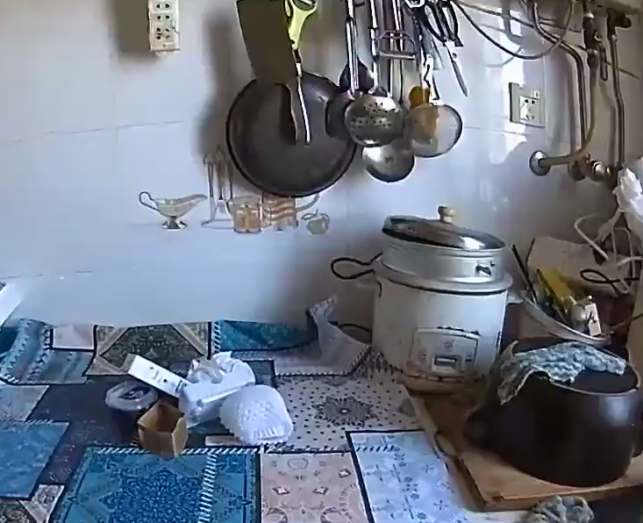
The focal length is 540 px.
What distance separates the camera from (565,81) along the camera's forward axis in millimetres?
1052

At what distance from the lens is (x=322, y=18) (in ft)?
3.15

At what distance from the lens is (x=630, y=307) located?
0.91 m

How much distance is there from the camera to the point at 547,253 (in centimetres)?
105.4

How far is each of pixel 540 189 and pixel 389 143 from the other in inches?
14.48

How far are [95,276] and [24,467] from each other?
0.48 m

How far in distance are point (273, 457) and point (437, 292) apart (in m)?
0.36

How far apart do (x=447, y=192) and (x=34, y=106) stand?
0.83 m

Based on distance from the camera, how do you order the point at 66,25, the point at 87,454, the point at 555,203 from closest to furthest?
the point at 87,454
the point at 66,25
the point at 555,203

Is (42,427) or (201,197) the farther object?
(201,197)

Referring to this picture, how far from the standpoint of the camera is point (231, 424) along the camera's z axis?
28.68 inches

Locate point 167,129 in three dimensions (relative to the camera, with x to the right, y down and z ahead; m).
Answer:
(-0.280, -0.261, 0.992)

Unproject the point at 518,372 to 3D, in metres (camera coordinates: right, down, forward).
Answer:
(0.268, 0.131, 0.680)

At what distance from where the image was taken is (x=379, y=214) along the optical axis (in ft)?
3.54

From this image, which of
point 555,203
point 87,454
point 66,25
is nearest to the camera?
point 87,454

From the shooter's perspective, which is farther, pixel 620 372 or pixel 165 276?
pixel 165 276

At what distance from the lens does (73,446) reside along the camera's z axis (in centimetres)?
69.2

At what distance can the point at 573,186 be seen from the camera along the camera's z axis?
111.1 cm

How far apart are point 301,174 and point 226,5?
14.03 inches

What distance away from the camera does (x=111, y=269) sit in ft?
3.40

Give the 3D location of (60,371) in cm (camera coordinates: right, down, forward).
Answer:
(-49.8, 20.1, 93.4)

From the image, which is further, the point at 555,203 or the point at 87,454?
the point at 555,203

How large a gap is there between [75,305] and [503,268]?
0.83 metres
